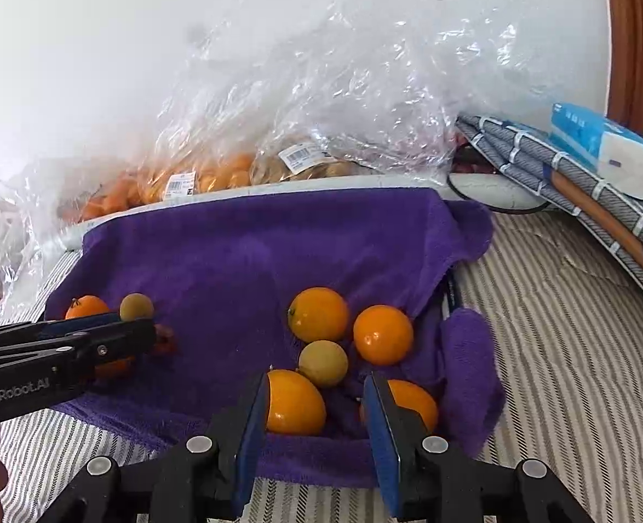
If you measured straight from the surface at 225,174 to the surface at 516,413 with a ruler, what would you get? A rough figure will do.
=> 0.35 m.
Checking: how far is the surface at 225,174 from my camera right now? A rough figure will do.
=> 0.37 m.
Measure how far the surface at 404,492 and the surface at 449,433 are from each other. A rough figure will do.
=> 0.07 m.
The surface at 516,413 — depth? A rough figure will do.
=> 0.14 m.
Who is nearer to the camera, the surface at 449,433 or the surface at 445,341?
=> The surface at 449,433.
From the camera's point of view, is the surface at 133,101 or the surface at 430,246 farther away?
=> The surface at 133,101.
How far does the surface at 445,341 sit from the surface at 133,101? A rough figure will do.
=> 0.49 m.
